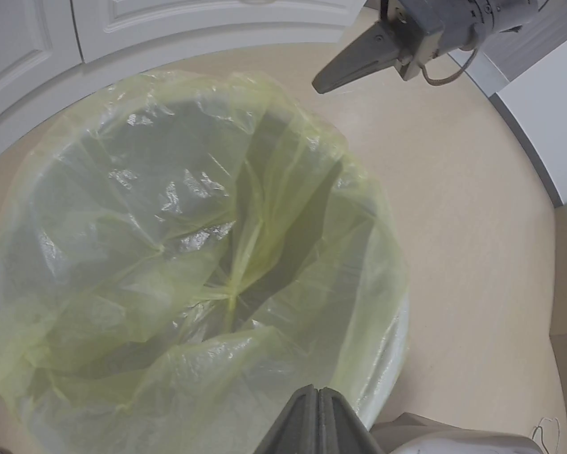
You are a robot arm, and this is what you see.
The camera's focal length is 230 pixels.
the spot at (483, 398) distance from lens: 14.1 inches
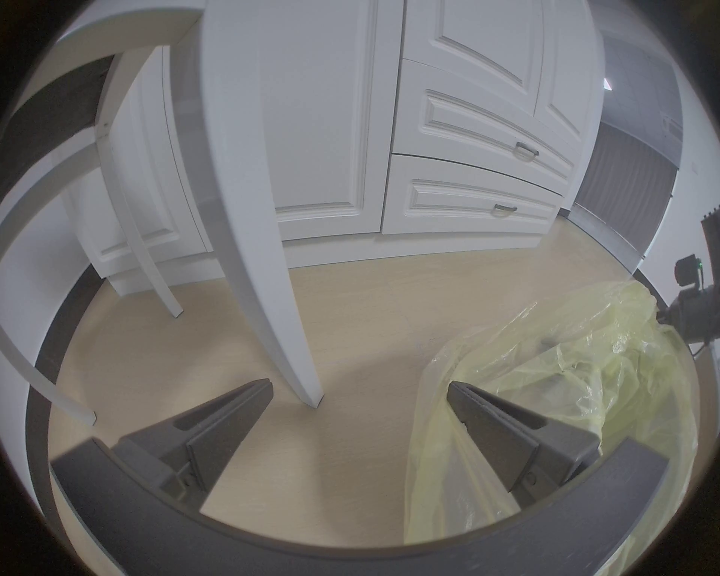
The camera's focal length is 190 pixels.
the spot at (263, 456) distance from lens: 7.5 inches
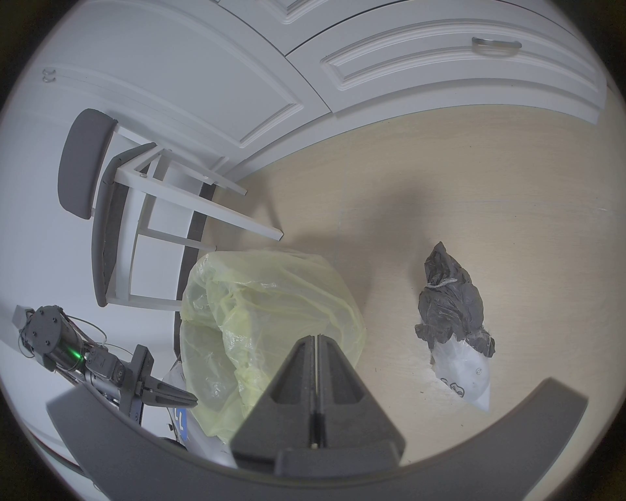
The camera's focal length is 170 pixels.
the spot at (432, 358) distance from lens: 8.3 inches
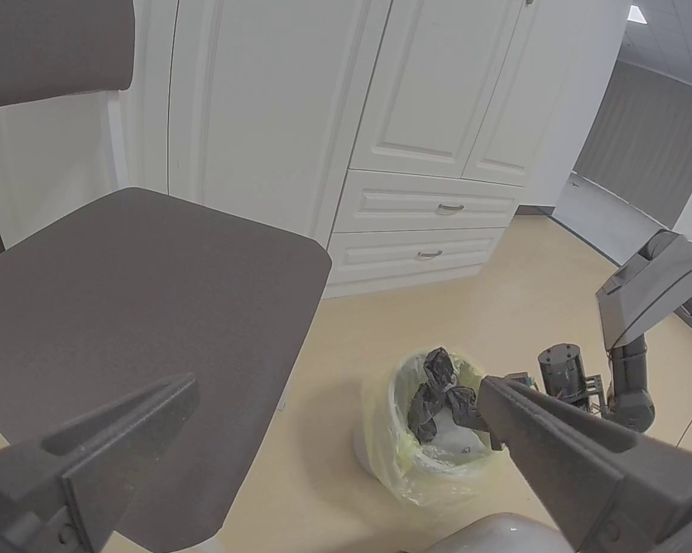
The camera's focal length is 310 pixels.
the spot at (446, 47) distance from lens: 22.9 inches
